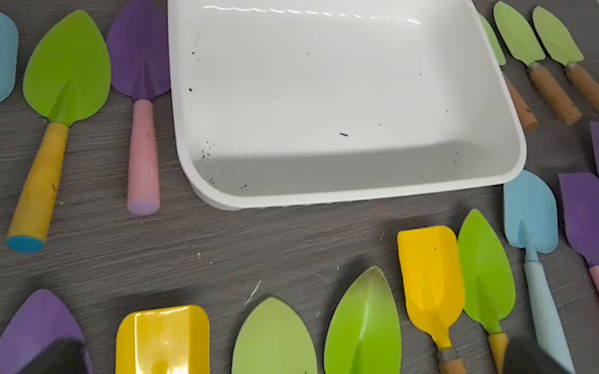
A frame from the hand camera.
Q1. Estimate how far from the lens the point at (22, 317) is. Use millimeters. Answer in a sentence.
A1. From the lens, the point at (22, 317) is about 315 mm away.

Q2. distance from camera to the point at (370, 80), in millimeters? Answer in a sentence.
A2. The depth of the point at (370, 80) is 493 mm.

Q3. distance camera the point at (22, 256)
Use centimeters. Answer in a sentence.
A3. The depth of the point at (22, 256) is 33.7 cm.

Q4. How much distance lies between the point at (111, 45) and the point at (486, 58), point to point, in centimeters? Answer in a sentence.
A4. The 3D distance between the point at (111, 45) and the point at (486, 58) comes to 40.2 cm.

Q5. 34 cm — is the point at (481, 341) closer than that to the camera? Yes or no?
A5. No

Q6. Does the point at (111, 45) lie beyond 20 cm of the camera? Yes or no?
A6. Yes

